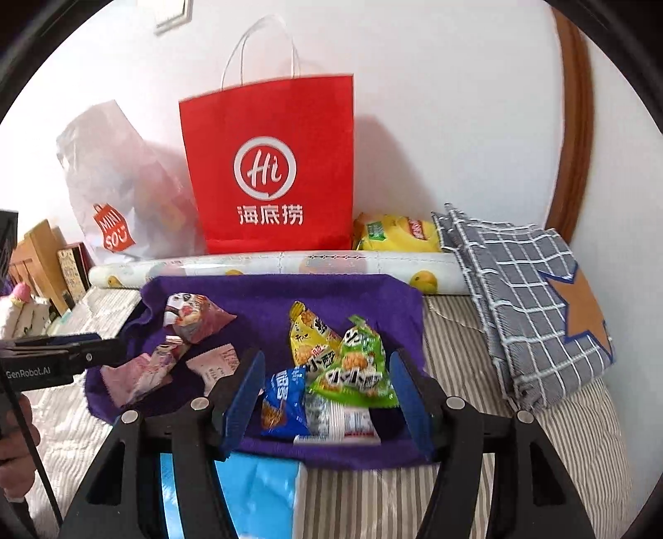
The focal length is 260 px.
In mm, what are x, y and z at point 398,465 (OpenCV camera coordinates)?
(57, 141, 162)

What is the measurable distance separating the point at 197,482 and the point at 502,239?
44.2 cm

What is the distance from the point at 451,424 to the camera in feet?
0.21

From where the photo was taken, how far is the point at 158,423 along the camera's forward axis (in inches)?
2.44

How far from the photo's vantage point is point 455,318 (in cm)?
30.0

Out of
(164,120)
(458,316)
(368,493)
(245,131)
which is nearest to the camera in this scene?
(368,493)

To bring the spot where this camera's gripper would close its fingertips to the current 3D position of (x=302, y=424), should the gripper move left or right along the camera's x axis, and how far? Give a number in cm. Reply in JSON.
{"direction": "left", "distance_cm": 2.0}

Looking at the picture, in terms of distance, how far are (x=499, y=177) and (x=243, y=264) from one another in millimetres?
479

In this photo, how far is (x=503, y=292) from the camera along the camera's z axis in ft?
0.78

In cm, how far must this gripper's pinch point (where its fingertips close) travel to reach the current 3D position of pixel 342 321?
16.2

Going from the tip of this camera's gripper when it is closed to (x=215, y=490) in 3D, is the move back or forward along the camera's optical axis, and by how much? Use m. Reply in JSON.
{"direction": "back", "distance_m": 0.087}

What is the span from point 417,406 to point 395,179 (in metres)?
0.41

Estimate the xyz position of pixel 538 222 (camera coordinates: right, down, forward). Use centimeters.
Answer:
(47.4, -14.9, 41.3)

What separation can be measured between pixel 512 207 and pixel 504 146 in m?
0.13

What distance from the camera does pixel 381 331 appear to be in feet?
0.90

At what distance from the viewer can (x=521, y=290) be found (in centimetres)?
27.3

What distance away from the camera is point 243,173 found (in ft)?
0.97

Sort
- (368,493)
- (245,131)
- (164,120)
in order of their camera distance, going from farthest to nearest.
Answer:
(164,120)
(245,131)
(368,493)

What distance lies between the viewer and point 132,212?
0.29 meters

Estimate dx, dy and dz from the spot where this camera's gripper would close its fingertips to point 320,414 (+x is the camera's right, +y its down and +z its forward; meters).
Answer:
(-0.007, 0.060, 0.050)

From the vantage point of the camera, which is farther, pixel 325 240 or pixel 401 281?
pixel 325 240

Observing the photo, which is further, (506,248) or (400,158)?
(400,158)

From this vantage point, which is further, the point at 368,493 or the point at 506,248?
the point at 506,248

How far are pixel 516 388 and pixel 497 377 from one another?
0.137 ft

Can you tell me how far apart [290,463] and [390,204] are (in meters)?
0.42

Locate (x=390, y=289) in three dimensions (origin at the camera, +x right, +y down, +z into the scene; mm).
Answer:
(74, 1, 294)

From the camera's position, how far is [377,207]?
440mm
